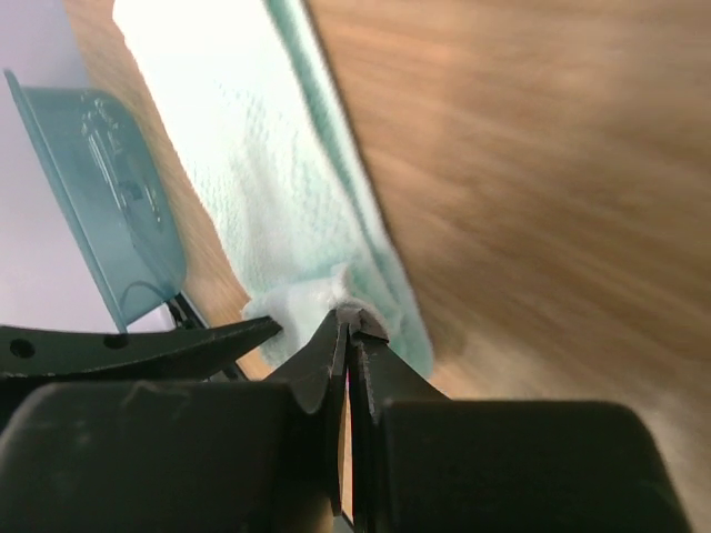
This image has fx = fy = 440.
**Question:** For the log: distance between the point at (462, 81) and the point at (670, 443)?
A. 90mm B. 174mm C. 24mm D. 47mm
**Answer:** A

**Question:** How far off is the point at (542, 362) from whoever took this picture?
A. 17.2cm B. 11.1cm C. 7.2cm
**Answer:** B

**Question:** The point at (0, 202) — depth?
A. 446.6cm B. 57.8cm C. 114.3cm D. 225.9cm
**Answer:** B

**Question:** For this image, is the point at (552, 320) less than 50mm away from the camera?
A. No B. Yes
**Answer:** A

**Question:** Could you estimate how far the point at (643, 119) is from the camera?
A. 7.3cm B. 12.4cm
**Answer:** A

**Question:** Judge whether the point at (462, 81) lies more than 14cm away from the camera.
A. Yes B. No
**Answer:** B

